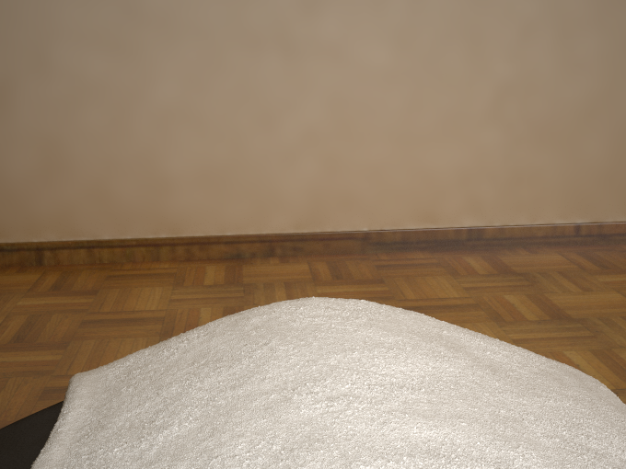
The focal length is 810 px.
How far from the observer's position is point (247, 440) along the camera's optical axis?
32.2 inches

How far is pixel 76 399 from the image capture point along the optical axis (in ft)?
3.52

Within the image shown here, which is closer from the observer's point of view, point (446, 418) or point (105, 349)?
point (446, 418)

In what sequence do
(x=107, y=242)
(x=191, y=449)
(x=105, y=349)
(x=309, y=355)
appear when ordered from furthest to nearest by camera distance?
(x=107, y=242), (x=105, y=349), (x=309, y=355), (x=191, y=449)

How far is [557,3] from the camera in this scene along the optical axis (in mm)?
3282

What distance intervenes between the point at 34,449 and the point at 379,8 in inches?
100.0

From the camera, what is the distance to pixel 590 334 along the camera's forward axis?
249 centimetres

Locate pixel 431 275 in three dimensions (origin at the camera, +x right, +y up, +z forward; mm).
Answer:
(447, -152, 3116)

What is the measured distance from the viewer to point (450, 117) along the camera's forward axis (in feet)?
11.0

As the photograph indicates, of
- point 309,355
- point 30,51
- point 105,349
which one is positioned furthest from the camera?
point 30,51

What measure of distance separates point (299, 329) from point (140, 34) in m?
2.37

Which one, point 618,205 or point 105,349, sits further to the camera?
point 618,205

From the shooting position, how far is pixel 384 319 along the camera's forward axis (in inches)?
44.6

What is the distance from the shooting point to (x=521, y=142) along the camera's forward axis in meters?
3.40

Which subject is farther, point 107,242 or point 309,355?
point 107,242

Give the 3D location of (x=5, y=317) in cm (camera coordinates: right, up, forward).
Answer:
(-100, -27, 270)

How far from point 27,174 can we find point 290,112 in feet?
3.55

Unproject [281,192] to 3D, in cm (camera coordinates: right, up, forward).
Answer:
(-13, 17, 335)

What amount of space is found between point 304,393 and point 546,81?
9.11 ft

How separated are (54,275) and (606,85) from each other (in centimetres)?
238

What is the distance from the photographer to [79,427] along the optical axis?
3.29 ft

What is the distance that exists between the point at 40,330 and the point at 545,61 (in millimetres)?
2217

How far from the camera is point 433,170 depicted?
3.40 m
